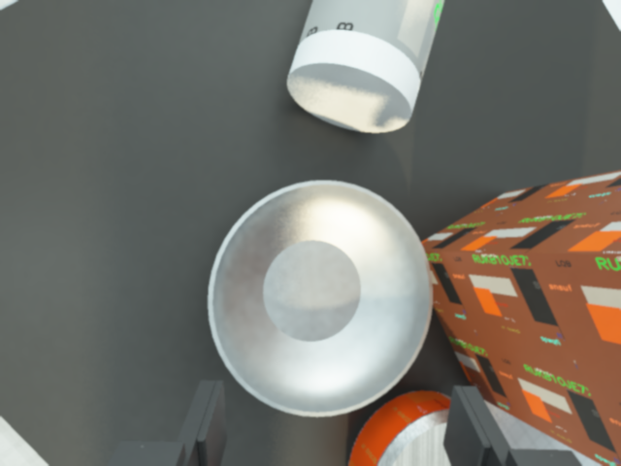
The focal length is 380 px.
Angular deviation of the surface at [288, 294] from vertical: 90°
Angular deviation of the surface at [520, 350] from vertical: 0°
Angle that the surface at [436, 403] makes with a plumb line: 0°
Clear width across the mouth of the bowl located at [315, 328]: 10.5 cm
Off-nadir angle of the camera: 15°
